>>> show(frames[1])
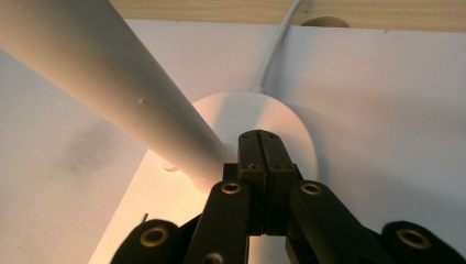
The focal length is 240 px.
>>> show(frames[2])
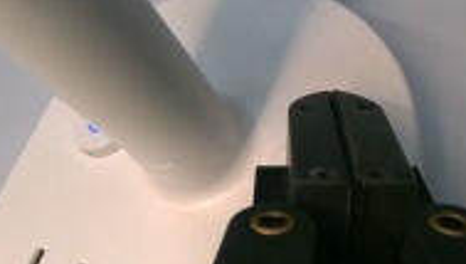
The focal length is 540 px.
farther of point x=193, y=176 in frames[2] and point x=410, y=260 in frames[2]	point x=193, y=176 in frames[2]
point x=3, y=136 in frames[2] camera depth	19 cm
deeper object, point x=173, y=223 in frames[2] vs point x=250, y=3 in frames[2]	point x=250, y=3 in frames[2]
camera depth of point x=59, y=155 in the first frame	22 cm
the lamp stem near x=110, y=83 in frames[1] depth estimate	5 cm
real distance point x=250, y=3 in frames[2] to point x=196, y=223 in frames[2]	6 cm
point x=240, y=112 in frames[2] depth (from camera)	13 cm
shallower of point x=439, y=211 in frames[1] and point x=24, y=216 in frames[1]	point x=439, y=211 in frames[1]
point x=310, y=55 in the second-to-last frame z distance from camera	18 cm
